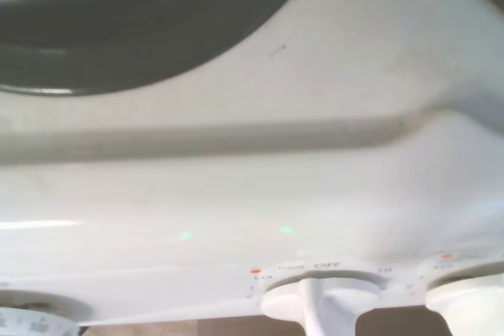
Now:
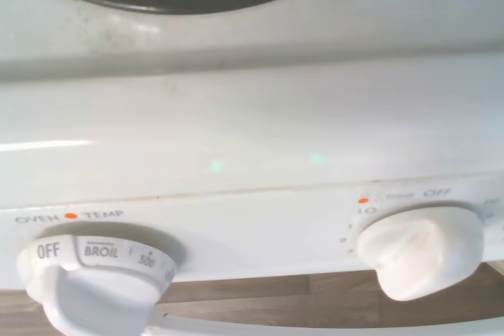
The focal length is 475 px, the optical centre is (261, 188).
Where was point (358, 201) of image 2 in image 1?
[251, 271]
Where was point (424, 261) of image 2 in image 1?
[315, 330]
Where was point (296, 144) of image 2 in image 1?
[173, 234]
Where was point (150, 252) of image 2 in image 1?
[42, 319]
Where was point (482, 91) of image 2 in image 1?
[353, 187]
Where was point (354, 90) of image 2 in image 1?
[227, 184]
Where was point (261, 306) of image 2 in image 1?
hidden
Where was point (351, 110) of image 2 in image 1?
[225, 204]
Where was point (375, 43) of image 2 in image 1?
[258, 128]
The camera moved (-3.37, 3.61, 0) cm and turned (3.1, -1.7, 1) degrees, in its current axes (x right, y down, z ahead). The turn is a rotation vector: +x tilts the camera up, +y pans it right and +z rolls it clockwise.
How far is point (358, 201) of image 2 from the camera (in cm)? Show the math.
Same point in image 1: (251, 271)
Lens distortion: small
With the camera's turn undone = (251, 271) rotated by (-3.1, 1.7, -1) degrees = (267, 298)
Disparity in y = 298 - 201 = 97 px
Pixels from centre = 298 - 188 = 110 px
Depth = (focal length · move down - pixels from centre · move ahead) / disparity = (475 · 3.61 - 110 · 0) / 97 = (1714.75 - 0) / 97 = 1714.75 / 97 = 17.7 cm
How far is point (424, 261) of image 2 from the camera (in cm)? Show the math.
Same point in image 1: (315, 330)
Lens distortion: small
With the camera's turn undone = (315, 330) rotated by (-3.1, 1.7, -1) degrees = (333, 358)
Disparity in y = 358 - 261 = 97 px
Pixels from centre = 358 - 188 = 170 px
Depth = (focal length · move down - pixels from centre · move ahead) / disparity = (475 · 3.61 - 170 · 0) / 97 = (1714.75 - 0) / 97 = 1714.75 / 97 = 17.7 cm
